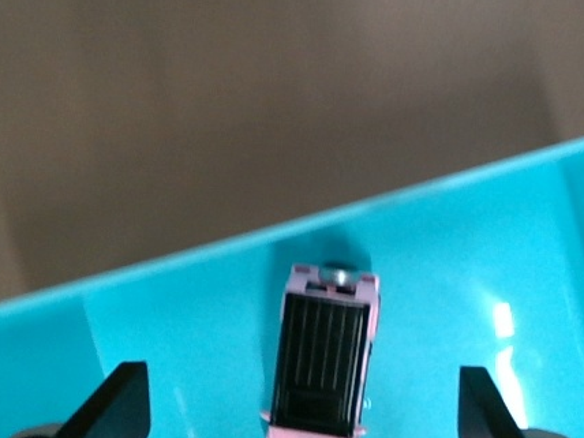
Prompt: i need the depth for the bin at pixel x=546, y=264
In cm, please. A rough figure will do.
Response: 29

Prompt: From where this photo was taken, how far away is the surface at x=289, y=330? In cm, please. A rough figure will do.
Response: 28

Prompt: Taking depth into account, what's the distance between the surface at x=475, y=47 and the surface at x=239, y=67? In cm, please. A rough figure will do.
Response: 14

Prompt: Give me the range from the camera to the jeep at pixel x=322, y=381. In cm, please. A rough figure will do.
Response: 28

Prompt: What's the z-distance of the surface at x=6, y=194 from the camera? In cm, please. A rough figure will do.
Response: 34

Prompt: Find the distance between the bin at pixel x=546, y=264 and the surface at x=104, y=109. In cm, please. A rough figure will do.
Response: 28

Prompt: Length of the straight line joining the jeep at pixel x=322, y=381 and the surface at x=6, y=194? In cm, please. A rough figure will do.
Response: 23

